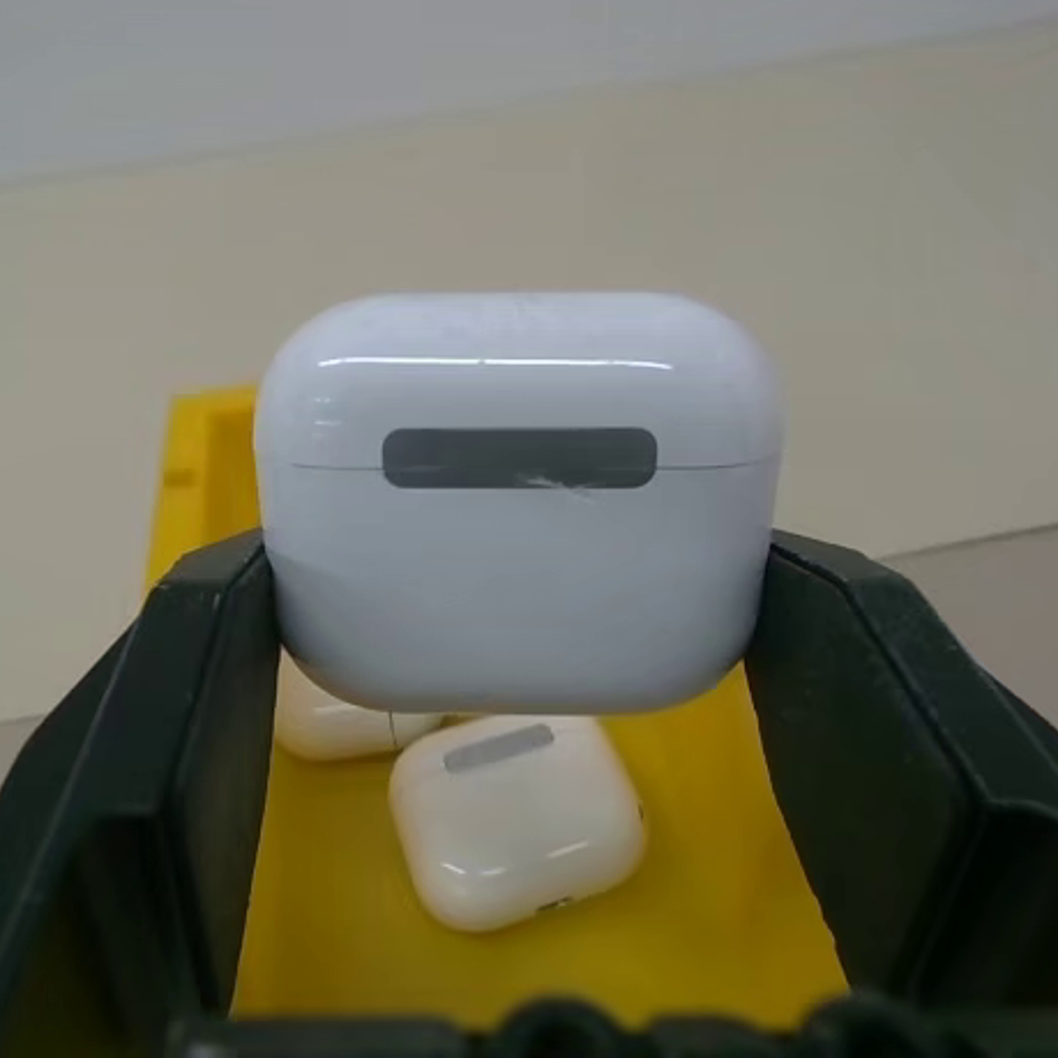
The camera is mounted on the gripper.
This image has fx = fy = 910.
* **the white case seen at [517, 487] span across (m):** 0.047
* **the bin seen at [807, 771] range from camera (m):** 0.080
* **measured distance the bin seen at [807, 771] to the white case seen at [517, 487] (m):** 0.036
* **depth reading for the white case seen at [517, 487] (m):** 0.082
